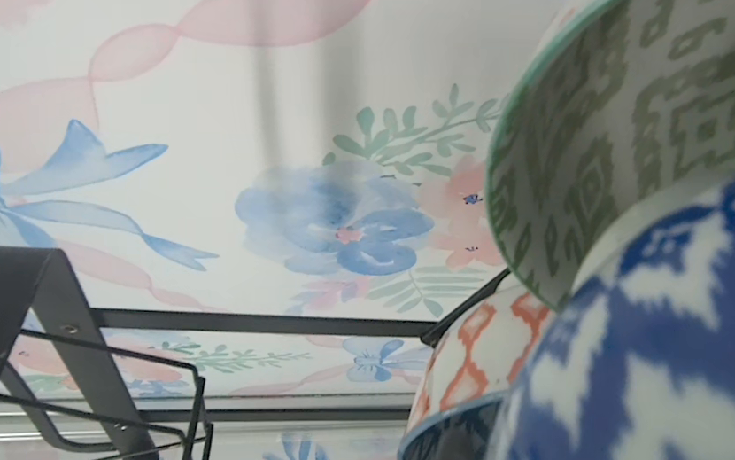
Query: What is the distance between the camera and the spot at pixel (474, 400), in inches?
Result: I'd say 6.8in.
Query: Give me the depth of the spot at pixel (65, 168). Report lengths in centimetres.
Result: Roughly 40.2cm.
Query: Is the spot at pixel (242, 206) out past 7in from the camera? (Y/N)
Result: Y
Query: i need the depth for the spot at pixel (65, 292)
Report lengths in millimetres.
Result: 230mm from the camera.
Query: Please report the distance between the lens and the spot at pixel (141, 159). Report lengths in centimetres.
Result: Roughly 38.7cm.
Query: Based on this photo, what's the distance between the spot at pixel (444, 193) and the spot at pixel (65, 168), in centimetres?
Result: My estimate is 22.7cm.
